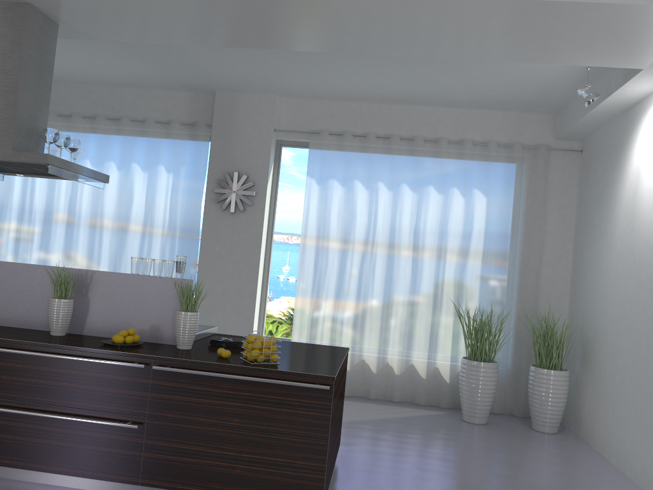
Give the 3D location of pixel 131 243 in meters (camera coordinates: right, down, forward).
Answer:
(-2.41, -0.02, 6.99)

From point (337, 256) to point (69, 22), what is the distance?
143 inches

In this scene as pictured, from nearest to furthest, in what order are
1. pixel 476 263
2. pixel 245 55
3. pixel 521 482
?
pixel 521 482, pixel 245 55, pixel 476 263

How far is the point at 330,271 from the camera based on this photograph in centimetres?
672

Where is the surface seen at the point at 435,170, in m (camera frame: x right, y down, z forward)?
(1.28, -0.88, 6.65)

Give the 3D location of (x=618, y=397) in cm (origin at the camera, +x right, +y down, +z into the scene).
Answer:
(255, 133, 495)

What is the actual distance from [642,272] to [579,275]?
1.52 m

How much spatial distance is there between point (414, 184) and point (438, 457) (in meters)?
3.15

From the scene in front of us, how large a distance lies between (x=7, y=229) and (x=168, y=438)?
5126mm

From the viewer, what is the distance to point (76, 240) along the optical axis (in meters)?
7.08

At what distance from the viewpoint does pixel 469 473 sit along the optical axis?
171 inches

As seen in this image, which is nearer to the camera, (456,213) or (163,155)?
(456,213)

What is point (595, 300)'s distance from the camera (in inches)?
223

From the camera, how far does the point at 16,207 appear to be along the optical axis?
7.12 m

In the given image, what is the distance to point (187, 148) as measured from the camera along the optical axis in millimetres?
7006

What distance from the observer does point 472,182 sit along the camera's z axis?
661 centimetres

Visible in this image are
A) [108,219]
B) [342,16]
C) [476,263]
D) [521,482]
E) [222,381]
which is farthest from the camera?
[108,219]

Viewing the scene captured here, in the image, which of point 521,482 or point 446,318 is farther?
point 446,318

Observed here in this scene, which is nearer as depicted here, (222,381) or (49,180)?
(222,381)

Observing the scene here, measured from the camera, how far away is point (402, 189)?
6701mm

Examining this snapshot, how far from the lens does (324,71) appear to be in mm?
5866

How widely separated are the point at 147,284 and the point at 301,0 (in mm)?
2159

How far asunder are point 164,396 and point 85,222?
438 centimetres
